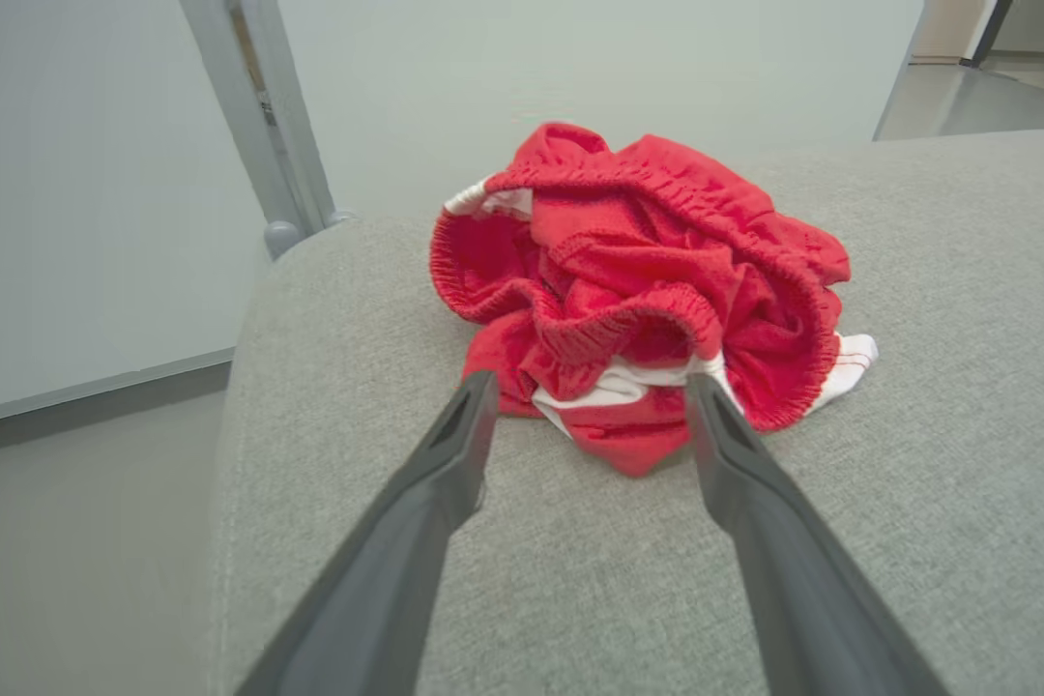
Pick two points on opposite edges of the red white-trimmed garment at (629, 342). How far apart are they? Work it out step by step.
Physical span ~ 12.3 cm
Endpoints: (578, 445), (720, 163)
Apparent span = sqrt((720 - 578)**2 + (445 - 163)**2) = 316 px
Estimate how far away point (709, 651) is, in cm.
12.9
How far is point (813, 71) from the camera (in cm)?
75.3
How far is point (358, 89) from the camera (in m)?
0.518
